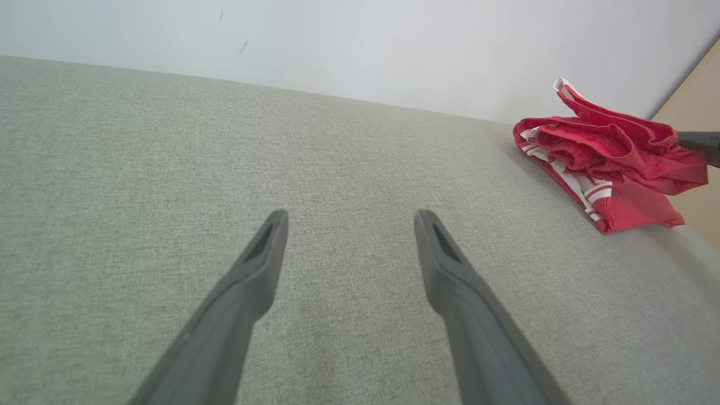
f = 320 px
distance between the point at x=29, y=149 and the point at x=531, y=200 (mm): 407
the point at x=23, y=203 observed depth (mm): 148
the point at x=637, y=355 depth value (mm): 218
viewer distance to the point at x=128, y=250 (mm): 150
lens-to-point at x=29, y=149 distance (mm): 175
